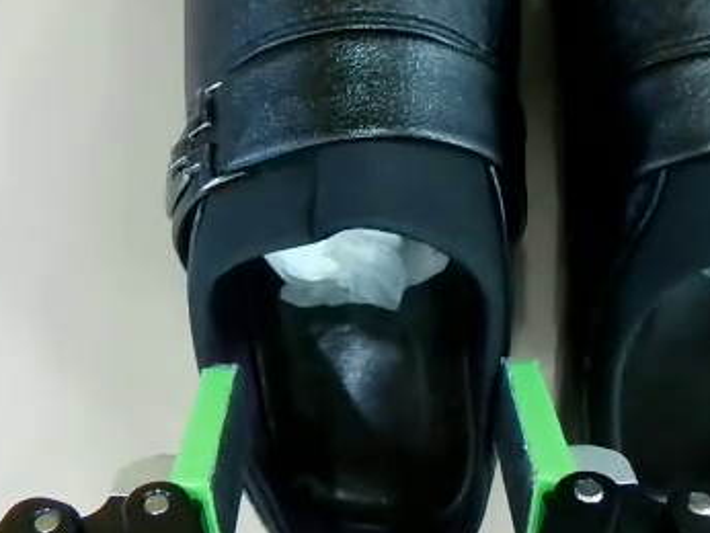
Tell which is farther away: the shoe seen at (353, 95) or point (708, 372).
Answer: Point (708, 372)
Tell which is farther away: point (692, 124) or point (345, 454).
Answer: Point (345, 454)
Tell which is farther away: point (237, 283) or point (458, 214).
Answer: Point (237, 283)
